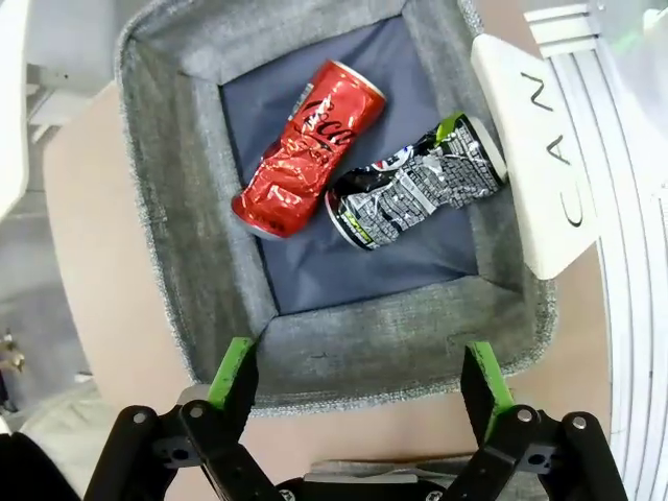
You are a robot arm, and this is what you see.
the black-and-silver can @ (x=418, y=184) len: 10.8 centimeters
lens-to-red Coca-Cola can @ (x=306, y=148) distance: 23.7 centimeters
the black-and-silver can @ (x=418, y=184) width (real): 4.4 centimeters
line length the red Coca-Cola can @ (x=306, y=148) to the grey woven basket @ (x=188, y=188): 9.9 centimeters
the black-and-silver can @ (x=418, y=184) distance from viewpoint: 22.3 centimeters
